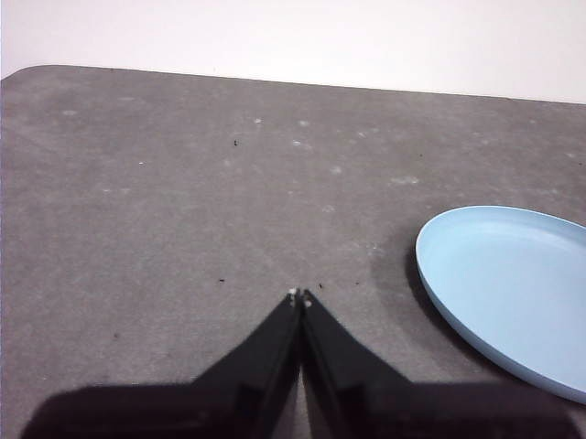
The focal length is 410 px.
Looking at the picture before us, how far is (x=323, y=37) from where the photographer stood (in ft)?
2.31

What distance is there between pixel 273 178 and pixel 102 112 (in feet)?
0.86

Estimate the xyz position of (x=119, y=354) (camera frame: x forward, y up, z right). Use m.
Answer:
(0.238, -0.077, -0.103)

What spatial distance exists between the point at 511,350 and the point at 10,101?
24.20 inches

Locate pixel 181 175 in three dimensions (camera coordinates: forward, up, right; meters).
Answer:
(0.418, 0.045, -0.119)

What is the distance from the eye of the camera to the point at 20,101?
1.740ft

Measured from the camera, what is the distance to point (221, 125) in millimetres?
537

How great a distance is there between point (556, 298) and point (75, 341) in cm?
33.2

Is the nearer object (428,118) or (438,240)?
(438,240)

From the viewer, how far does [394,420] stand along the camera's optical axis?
0.171 ft

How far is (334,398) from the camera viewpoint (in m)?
0.07

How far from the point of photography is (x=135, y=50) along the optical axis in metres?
0.69

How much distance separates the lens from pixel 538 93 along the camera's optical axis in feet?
2.64

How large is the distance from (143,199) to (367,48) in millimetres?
517

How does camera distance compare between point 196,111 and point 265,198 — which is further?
point 196,111

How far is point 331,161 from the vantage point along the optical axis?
19.11 inches

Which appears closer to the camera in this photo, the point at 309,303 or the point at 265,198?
the point at 309,303

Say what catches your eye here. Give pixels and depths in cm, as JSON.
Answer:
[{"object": "blue plate", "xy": [513, 293], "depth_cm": 31.6}]
